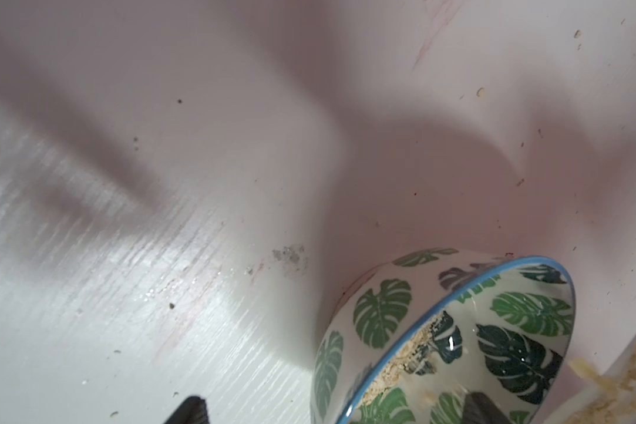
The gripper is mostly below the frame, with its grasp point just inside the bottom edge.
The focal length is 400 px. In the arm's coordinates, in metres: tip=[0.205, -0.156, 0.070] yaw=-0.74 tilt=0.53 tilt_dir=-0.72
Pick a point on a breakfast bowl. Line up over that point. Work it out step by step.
Breakfast bowl: at (386, 320)
Where the gripper would land: (251, 272)
Gap right in the image ≈ 0.027 m
Gap up in the image ≈ 0.002 m
Image right, in the arm's axes = (cos(yaw), sin(yaw)) = (cos(-0.74), sin(-0.74)) = (0.738, -0.674)
Image up, in the arm's axes = (-sin(yaw), cos(yaw)) = (0.674, 0.738)
Move = gap right × image right + gap up × image up = 0.027 × (0.738, -0.674) + 0.002 × (0.674, 0.738) = (0.021, -0.017) m
New position = tip + move = (0.205, -0.156) + (0.021, -0.017) = (0.226, -0.173) m
Length of the move = √(0.021² + (-0.017)²) = 0.027 m
Lined up before the move (within 0.02 m)? 0.027 ≥ 0.02, so no
